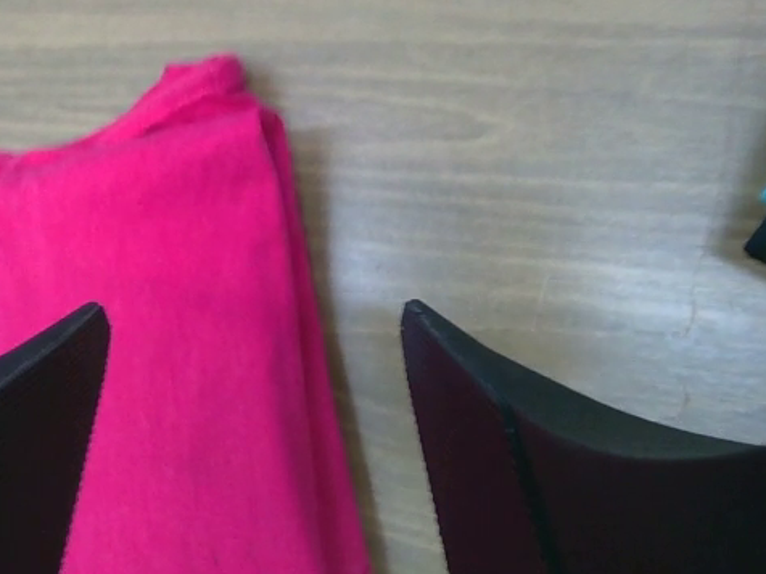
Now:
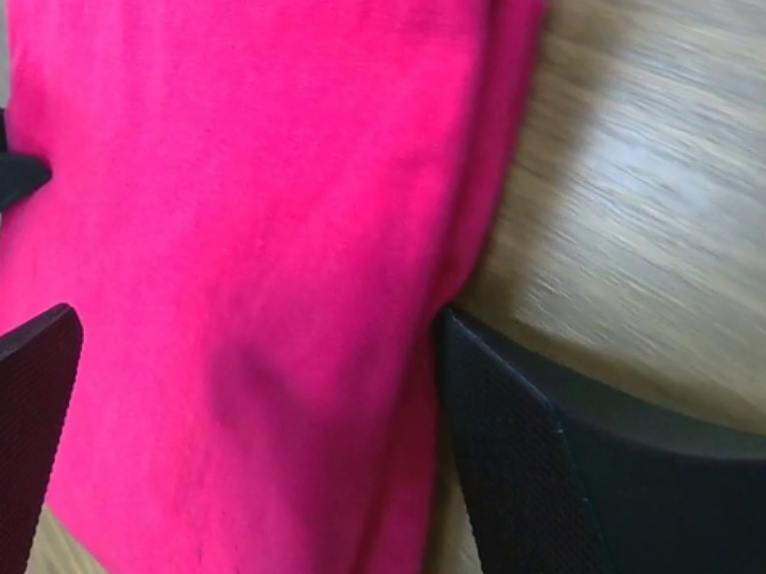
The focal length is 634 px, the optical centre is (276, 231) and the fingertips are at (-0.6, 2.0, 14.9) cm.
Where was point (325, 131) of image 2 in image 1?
[199, 250]
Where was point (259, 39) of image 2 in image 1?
[131, 213]
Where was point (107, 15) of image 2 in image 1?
out of view
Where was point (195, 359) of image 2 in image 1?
[155, 435]
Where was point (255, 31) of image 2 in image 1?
[126, 209]
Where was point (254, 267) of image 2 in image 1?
[179, 350]
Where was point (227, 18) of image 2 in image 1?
[100, 207]
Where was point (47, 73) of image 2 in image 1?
out of view
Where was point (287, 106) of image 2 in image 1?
[165, 246]
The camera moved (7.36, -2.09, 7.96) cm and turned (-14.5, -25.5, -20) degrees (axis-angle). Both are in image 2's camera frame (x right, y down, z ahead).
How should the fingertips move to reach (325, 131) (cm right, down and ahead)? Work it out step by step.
Match in image 1: (199, 250)
Lens distortion: small
Without the rotation = (199, 250) rotated by (14.5, 25.5, 20) degrees = (515, 107)
Parallax in x = 515 − 325 = 190 px
Pixels from centre = 515 − 276 = 239 px
Depth = (focal length × move right − pixels from centre × move ahead) / parallax = (634 × 7.36 − 239 × 7.96) / 190 = (4666.24 − 1902.44) / 190 = 2763.8 / 190 = 14.5 cm
Right of the camera = (x − centre x) × depth / focal length = (325 − 276) × 14.5 / 634 = 1.1 cm
Down from the camera = (y − centre y) × depth / focal length = (131 − 231) × 14.5 / 634 = -2.3 cm
Offset = (right, down, depth) − fingertips = (1.1, -2.3, 14.5) − (-0.6, 2.0, 14.9) = (1.7, -4.3, -0.4) cm
Between the fingers? no
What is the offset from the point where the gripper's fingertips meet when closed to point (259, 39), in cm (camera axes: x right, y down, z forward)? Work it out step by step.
Match in image 1: (131, 213)
Lens distortion: small
Without the rotation = (131, 213) rotated by (14.5, 25.5, 20) degrees = (459, 47)
Parallax in x = 459 − 259 = 200 px
Pixels from centre = 459 − 276 = 183 px
Depth = (focal length × move right − pixels from centre × move ahead) / parallax = (634 × 7.36 − 183 × 7.96) / 200 = (4666.24 − 1456.68) / 200 = 3209.56 / 200 = 16.0 cm
Right of the camera = (x − centre x) × depth / focal length = (259 − 276) × 16.0 / 634 = -0.4 cm
Down from the camera = (y − centre y) × depth / focal length = (39 − 231) × 16.0 / 634 = -4.8 cm
Offset = (right, down, depth) − fingertips = (-0.4, -4.8, 16.0) − (-0.6, 2.0, 14.9) = (0.2, -6.8, 1.1) cm
Between the fingers? no
